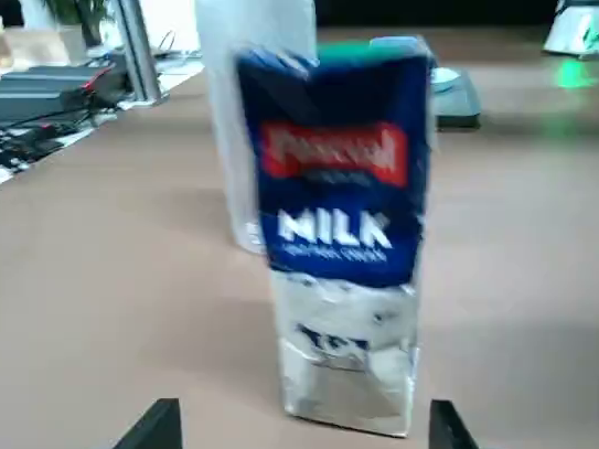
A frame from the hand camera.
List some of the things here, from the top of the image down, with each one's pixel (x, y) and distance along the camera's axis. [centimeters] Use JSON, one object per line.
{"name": "cardboard box", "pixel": [63, 45], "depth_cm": 135.7}
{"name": "gray electronic device", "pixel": [455, 98], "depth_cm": 75.8}
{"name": "blue milk carton", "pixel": [340, 141], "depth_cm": 16.0}

